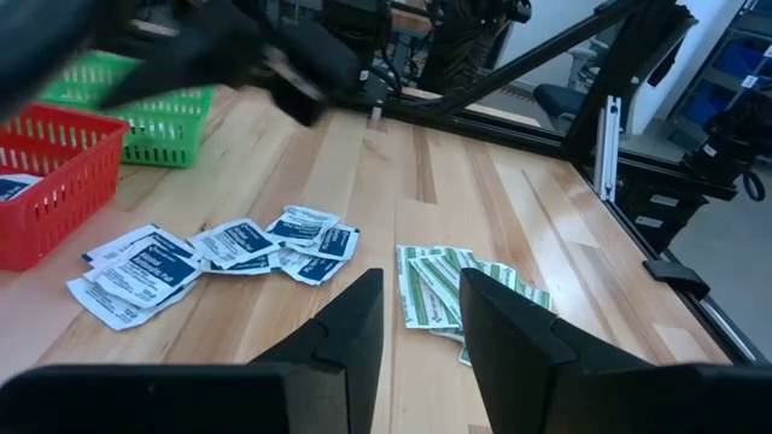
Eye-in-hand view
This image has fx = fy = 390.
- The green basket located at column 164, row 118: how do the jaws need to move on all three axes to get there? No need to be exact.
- left: 19 cm, then up: 3 cm, then forward: 22 cm
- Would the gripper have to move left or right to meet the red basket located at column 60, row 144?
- left
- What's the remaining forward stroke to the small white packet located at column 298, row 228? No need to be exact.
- roughly 19 cm
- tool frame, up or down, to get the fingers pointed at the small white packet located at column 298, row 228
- down
